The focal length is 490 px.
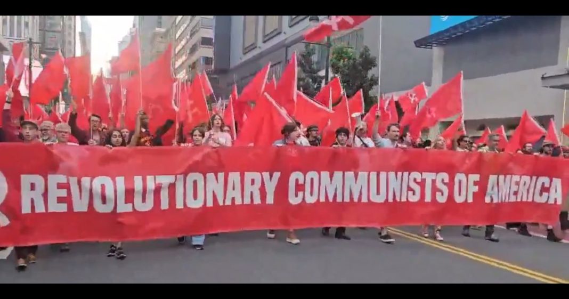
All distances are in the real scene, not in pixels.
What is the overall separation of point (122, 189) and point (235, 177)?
4.53 ft

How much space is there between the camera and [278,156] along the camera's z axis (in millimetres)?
6508

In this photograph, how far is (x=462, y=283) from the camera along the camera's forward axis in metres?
5.04

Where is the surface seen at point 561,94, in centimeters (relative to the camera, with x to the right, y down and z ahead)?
(999, -200, 1770)

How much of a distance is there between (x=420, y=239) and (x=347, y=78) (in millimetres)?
15137

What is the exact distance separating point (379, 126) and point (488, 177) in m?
4.24

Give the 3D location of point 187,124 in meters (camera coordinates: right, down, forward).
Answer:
(-1.96, -0.50, 9.90)

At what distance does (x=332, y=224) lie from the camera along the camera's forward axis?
22.1 feet

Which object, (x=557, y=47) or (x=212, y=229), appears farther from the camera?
(x=557, y=47)

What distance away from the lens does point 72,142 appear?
6797 millimetres

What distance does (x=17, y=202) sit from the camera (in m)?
5.27

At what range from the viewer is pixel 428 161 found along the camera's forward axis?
7172 millimetres

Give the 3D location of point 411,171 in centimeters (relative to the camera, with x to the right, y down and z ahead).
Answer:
(183, 32, 709)

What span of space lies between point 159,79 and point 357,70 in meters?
14.8

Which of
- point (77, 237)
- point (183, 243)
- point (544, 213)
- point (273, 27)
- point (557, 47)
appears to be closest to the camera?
point (77, 237)

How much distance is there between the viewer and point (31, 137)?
546 cm

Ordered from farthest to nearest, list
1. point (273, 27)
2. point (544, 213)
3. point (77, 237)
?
1. point (273, 27)
2. point (544, 213)
3. point (77, 237)

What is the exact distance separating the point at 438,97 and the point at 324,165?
11.0 feet

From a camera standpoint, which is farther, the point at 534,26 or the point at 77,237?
the point at 534,26

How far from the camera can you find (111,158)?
223 inches

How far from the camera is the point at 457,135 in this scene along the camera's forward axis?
8.05 m

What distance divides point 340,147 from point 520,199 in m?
3.17

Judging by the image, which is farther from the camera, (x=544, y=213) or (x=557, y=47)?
(x=557, y=47)
